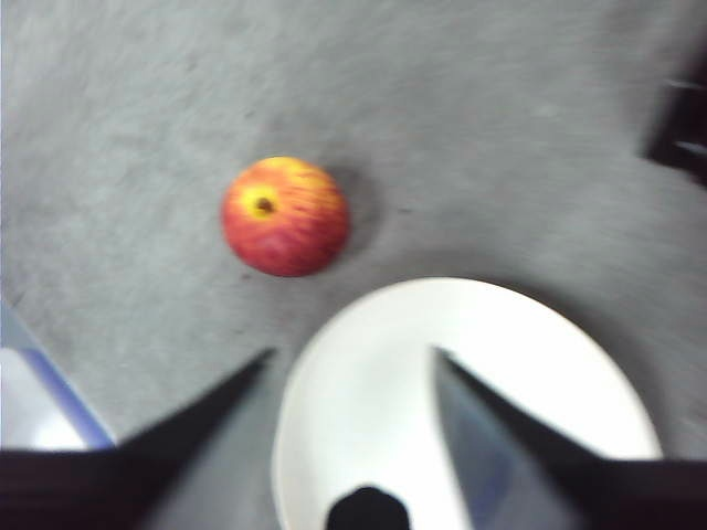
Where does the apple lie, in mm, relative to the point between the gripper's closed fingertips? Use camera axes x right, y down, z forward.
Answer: (-44, -59, 149)
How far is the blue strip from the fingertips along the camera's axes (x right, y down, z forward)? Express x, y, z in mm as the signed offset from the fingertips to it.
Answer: (-206, 85, 244)
